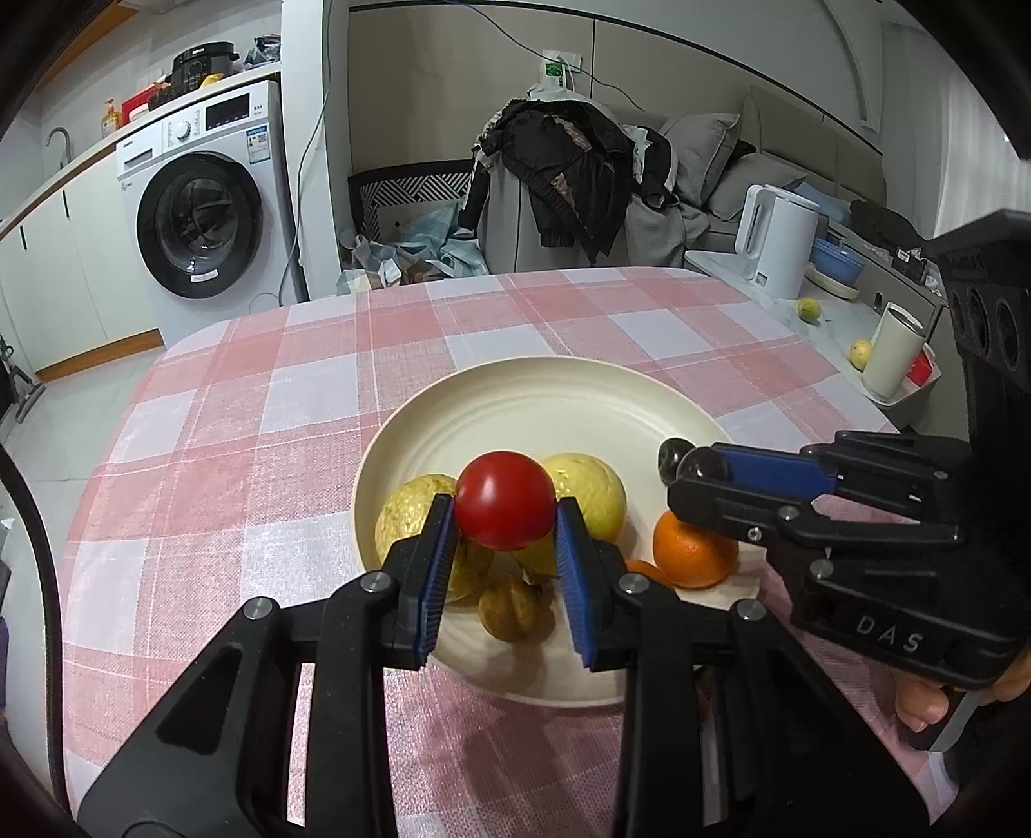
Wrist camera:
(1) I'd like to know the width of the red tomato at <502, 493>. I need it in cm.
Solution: 2.9 cm
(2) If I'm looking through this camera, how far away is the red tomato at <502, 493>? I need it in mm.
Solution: 107 mm
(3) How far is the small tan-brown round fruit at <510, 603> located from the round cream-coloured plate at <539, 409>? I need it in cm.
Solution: 13.0 cm
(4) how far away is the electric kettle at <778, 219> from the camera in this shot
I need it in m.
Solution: 0.591 m
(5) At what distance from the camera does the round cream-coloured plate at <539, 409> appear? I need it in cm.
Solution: 23.8 cm
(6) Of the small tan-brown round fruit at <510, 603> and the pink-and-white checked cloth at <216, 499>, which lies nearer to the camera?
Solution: The small tan-brown round fruit
